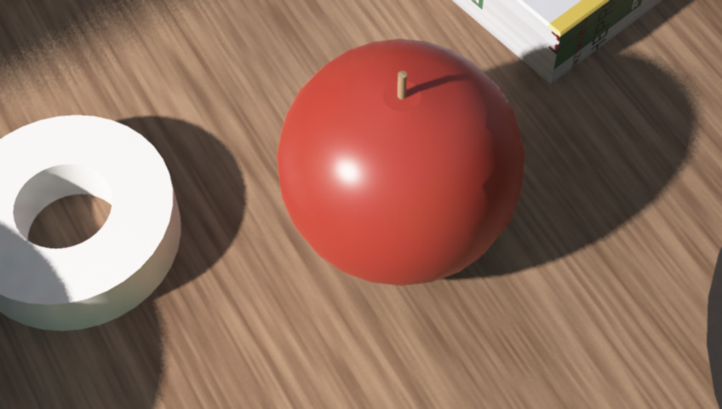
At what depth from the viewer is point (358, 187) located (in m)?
0.347

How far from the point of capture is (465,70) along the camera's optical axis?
0.364 metres

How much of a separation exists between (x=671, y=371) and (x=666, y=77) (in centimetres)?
11.4

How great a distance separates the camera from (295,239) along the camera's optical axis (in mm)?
409

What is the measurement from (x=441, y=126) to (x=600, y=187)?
0.092 metres

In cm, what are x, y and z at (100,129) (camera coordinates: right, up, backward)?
(-8.7, 2.5, -41.0)

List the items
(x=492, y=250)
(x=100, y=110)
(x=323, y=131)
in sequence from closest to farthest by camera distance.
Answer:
(x=323, y=131) → (x=492, y=250) → (x=100, y=110)

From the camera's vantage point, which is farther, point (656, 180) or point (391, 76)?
point (656, 180)

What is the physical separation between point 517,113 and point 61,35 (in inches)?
6.72

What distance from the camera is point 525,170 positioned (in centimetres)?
42.1

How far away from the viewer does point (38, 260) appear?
385 mm

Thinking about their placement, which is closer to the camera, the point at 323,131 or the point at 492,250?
the point at 323,131

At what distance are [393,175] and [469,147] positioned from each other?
24mm

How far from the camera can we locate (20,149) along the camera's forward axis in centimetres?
40.6

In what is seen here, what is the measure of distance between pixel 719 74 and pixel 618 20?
0.135 feet

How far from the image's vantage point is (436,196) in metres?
0.347

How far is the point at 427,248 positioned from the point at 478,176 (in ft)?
0.083

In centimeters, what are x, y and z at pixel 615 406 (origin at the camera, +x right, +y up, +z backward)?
(7.8, -6.2, -37.7)

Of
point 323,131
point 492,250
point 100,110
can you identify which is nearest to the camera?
point 323,131

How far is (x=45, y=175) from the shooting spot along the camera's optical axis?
1.329 feet

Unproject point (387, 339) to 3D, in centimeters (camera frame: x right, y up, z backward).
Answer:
(0.9, -4.3, -39.0)

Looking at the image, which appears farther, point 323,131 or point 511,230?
point 511,230

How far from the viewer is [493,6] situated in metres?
0.439
